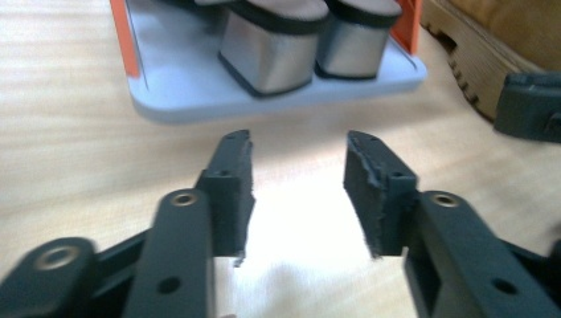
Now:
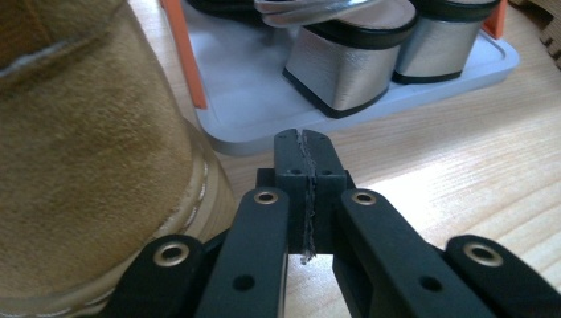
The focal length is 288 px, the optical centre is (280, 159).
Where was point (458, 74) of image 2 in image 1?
[374, 78]
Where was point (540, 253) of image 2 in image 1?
hidden
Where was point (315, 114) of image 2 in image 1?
[242, 95]
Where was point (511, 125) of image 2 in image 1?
[415, 124]
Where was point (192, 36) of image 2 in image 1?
[136, 15]
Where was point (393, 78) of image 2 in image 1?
[316, 72]
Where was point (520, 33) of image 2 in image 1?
[434, 56]
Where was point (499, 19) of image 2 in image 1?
[413, 37]
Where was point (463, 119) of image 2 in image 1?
[376, 116]
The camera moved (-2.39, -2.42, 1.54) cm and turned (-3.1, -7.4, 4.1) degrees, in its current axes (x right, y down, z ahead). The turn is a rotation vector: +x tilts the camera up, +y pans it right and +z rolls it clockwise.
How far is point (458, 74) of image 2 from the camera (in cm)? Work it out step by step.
Match in image 1: (374, 78)
Lens distortion: small
Corrected for the turn = (374, 78) rotated by (3.1, 7.4, -4.1) degrees = (412, 48)
Parallax in x = 412 − 458 = -46 px
Pixels from centre = 412 − 280 = 132 px
Depth = (focal length × move right − pixels from centre × move ahead) / parallax = (288 × (-2.39) − 132 × 1.54) / (-46) = (-688.32 − 203.28) / (-46) = -891.6 / (-46) = 19.4 cm
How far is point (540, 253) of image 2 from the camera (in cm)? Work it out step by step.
Match in image 1: hidden, so can't triangulate
Estimated depth ≈ 14.3 cm
